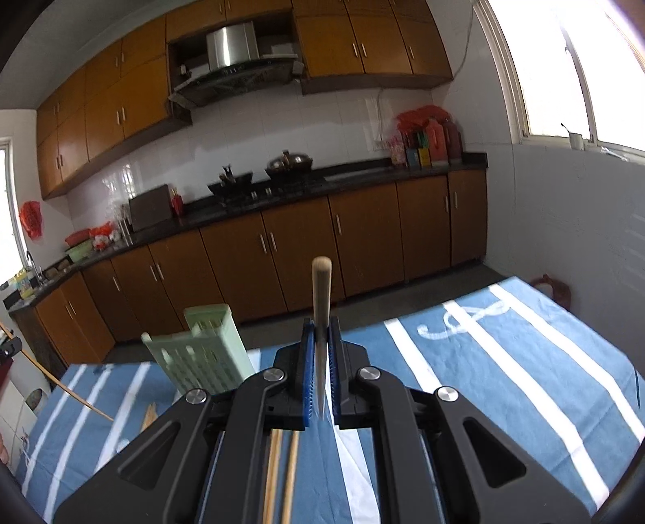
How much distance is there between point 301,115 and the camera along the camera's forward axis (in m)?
1.659

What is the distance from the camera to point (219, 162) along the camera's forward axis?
1688mm

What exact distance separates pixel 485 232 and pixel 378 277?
91.1cm

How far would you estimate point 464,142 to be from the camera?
1.547m

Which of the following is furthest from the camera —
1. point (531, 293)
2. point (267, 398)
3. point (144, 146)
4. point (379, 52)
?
point (144, 146)

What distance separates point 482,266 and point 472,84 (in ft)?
4.526

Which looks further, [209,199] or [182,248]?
[209,199]

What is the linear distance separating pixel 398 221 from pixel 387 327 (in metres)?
1.137

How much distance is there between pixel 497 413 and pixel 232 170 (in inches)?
77.31

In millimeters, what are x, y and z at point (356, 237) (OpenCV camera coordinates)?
(197, -142, 1460)

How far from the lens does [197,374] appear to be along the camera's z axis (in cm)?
29.0

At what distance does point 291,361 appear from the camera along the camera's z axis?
8.7 centimetres

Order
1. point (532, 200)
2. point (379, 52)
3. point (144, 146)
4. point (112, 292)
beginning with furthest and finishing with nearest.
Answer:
1. point (144, 146)
2. point (112, 292)
3. point (379, 52)
4. point (532, 200)

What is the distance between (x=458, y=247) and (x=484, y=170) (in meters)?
0.594

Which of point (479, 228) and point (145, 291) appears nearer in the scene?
point (145, 291)

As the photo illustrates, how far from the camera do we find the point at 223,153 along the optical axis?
1670 mm

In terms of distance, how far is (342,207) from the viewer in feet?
4.534

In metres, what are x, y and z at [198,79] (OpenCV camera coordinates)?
(-0.737, -1.088, 1.062)

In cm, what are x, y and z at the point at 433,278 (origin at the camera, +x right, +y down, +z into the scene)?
(79.9, 11.8, 168.7)

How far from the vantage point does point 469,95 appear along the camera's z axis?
1.267 metres

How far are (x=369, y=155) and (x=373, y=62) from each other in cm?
75.0

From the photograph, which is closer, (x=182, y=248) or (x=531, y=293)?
(x=531, y=293)

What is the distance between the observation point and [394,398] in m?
0.060
